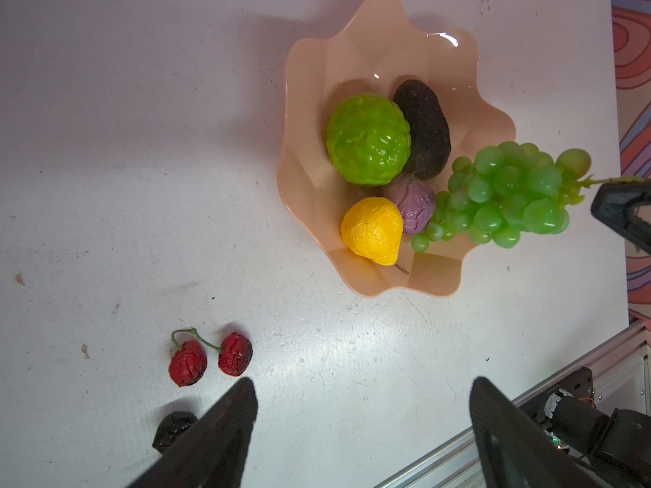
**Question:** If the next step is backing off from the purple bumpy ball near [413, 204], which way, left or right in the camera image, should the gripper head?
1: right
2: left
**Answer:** 2: left

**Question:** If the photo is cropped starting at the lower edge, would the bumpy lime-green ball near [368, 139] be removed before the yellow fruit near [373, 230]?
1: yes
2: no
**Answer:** 2: no

